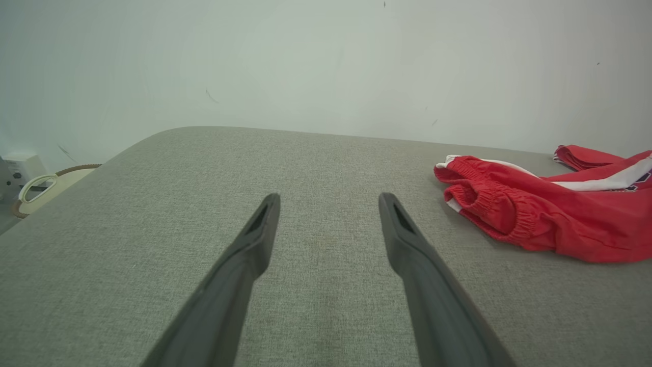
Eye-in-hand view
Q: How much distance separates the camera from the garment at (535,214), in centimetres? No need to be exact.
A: 22 cm
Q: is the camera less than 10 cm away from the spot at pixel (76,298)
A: no
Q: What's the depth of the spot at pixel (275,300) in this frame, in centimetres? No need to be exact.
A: 18 cm
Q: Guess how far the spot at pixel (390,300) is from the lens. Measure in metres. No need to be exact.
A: 0.18 m
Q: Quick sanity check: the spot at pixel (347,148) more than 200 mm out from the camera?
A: yes
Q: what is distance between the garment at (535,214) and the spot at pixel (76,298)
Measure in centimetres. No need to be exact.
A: 38 cm
